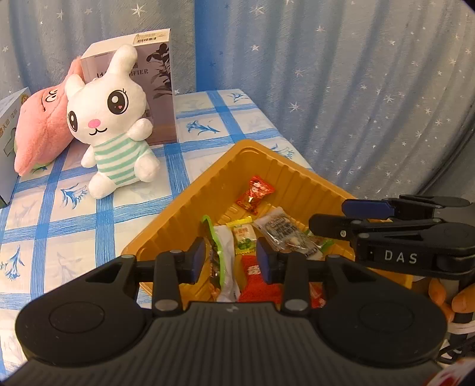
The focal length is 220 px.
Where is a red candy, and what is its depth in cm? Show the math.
Pixel: (255, 193)
Edge pixels: (245, 210), (265, 181)
Apparent span = √((265 − 245)² + (210 − 181)²) = 35 px
Physical span ≈ 4.5 cm
Depth = focal length × physical span / apparent span = 220 × 4.5 / 35 = 28.3 cm
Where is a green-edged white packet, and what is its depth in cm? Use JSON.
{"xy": [223, 258], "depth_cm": 22.1}
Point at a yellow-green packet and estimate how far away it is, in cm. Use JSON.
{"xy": [243, 237], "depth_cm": 25.4}
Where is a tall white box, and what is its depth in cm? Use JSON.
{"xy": [154, 77], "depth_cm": 27.9}
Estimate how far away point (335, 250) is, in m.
0.26
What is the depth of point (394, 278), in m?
0.19
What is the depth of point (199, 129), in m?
0.41
